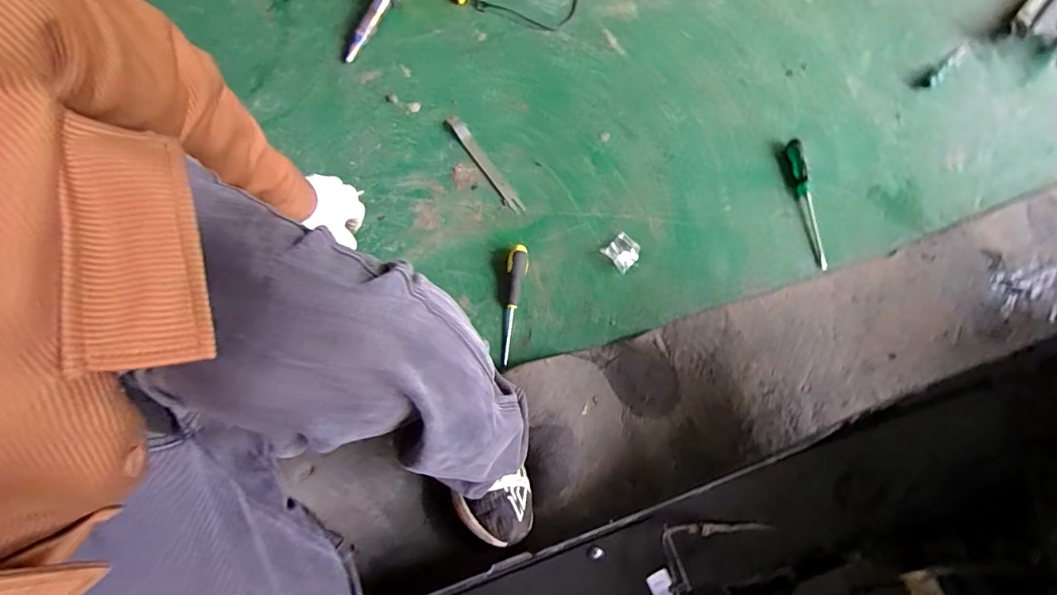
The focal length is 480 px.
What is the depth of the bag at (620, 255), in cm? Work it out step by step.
Edge pixels: (611, 240), (634, 264)
True size across the view: about 6.1 cm
Apparent size = sqrt((634 - 611)^2 + (264 - 240)^2) = 33 px
Depth = focal length * true size / apparent size = 480 * 6.1 / 33 = 88.7 cm
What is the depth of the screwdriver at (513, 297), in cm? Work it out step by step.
Edge pixels: (519, 243), (506, 368)
True size across the view: about 21.5 cm
Apparent size = sqrt((519 - 506)^2 + (368 - 243)^2) = 126 px
Depth = focal length * true size / apparent size = 480 * 21.5 / 126 = 81.9 cm
